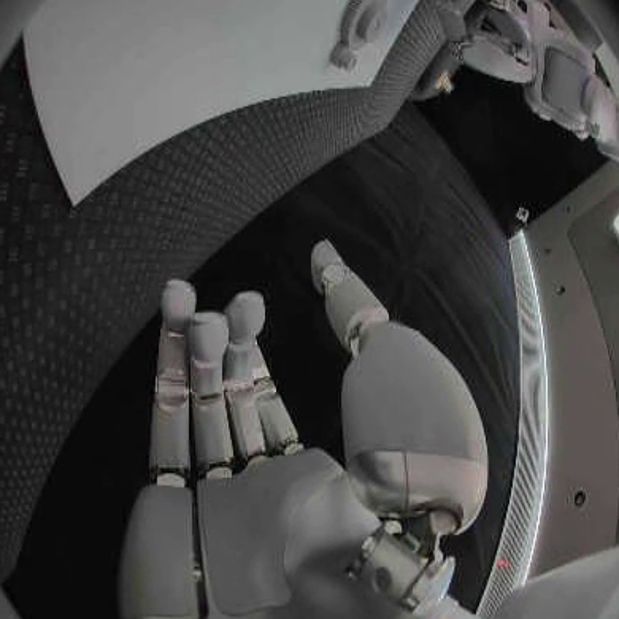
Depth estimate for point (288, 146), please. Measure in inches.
Looks like 9.2 in.
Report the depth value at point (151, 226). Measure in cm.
13.1 cm.
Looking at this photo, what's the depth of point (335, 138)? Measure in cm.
It's 34.2 cm away.
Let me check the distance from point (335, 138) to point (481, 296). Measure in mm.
~1330 mm
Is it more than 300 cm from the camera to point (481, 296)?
No.
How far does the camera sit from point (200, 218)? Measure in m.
Roughly 0.181 m.
